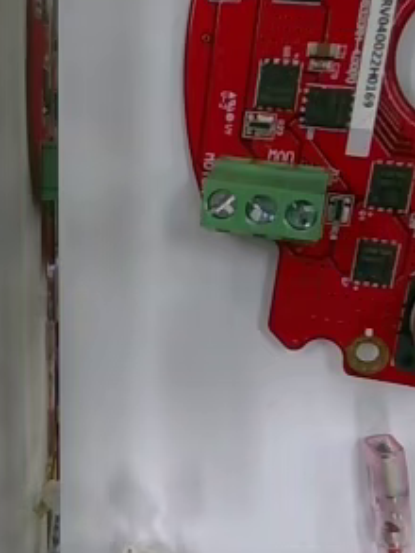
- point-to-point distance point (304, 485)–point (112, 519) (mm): 33
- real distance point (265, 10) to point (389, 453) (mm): 70
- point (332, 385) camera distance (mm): 120
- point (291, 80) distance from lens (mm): 106
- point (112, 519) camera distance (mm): 125
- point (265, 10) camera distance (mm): 105
